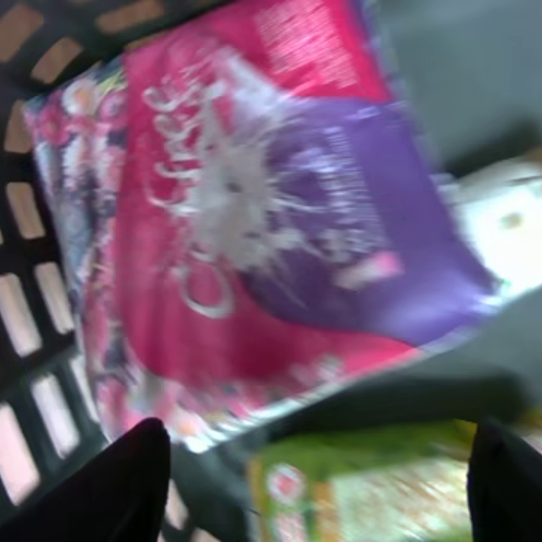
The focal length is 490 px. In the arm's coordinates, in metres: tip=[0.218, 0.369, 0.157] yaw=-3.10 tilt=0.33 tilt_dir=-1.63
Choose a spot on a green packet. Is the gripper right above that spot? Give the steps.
Green packet: at (366, 484)
Spot straight below the gripper: (302, 369)
Offset right in the picture ≈ 0.025 m
Offset up in the picture ≈ -0.057 m
Picture right, in the arm's axes = (cos(yaw), sin(yaw)) = (cos(-3.10), sin(-3.10)) = (-0.999, -0.042)
Picture up, in the arm's axes = (-sin(yaw), cos(yaw)) = (0.042, -0.999)
Move = offset right * picture right + offset up * picture up = 0.025 * (-0.999, -0.042) + (-0.057) * (0.042, -0.999) = (-0.027, 0.056) m
Target = tip + move = (0.218, 0.369) + (-0.027, 0.056) = (0.191, 0.425) m
Distance to move = sqrt((-0.027)^2 + 0.056^2) = 0.062 m
Lined up (within 0.02 m)? 0.062 >= 0.02, so no
